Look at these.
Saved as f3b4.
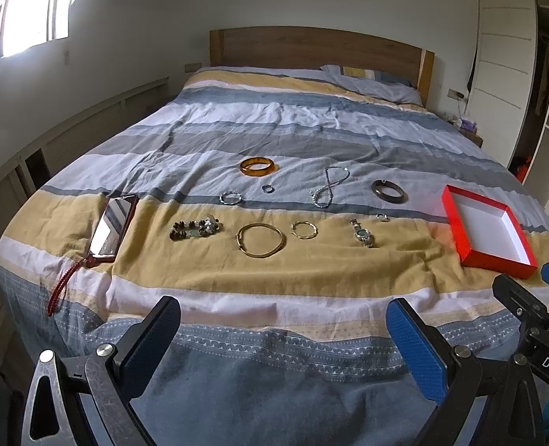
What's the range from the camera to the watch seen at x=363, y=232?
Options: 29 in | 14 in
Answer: 14 in
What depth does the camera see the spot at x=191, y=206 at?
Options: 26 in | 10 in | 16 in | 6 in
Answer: 16 in
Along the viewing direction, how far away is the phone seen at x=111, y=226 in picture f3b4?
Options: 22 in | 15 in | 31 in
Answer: 15 in
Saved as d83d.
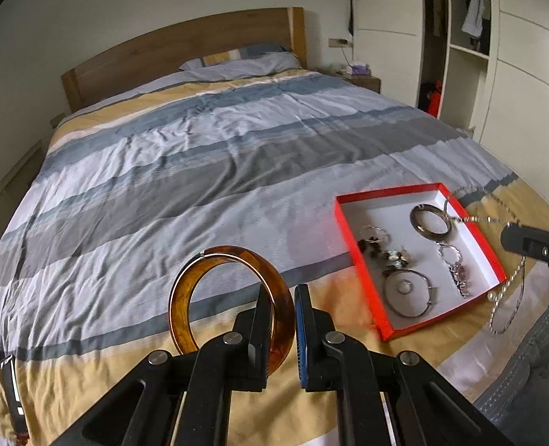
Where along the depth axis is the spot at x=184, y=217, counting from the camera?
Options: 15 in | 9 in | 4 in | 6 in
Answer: 15 in
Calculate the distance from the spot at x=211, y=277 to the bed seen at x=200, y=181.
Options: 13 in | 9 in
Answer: 9 in
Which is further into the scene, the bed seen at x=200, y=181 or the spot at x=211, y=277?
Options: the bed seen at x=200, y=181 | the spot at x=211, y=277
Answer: the bed seen at x=200, y=181
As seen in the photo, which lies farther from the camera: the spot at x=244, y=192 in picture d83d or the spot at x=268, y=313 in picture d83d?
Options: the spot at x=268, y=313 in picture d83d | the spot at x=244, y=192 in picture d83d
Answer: the spot at x=244, y=192 in picture d83d
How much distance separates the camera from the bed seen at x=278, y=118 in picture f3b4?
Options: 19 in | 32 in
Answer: 32 in
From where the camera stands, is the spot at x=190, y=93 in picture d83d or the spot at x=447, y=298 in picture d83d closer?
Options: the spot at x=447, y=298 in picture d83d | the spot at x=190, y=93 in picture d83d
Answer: the spot at x=447, y=298 in picture d83d
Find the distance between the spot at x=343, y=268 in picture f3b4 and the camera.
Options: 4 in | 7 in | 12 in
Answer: 12 in
